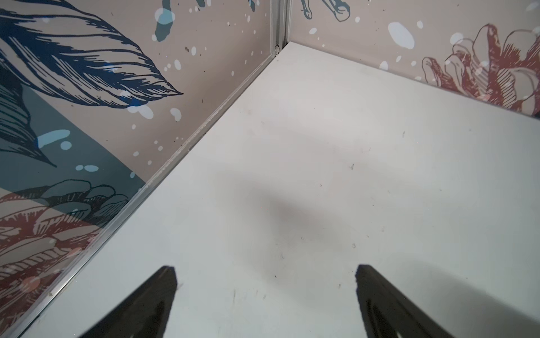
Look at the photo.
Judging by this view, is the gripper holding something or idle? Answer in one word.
idle

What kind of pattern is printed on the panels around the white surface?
leaves, flowers and pale spots

How far is it from point (207,202) over to the side wall at (87,131), in centimeters? Reply in plain English.
A string stretched from point (207,202) to the side wall at (87,131) would measure 16.8 centimetres.

Checking: how far is point (207,202) from my camera right now, in centimeters? Reply in plain English.
From the viewpoint of this photo, point (207,202) is 26.8 centimetres away.

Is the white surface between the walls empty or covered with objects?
empty

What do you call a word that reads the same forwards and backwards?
a palindrome

Depth of point (268,322) from the viewer, in centimeters? Reply in plain English.
Looking through the camera, point (268,322) is about 20.1 centimetres away.

Can you see whether point (278,260) or point (443,189) is farther from the camera? Reply in plain English.
Between point (278,260) and point (443,189), the object deeper in the scene is point (443,189).

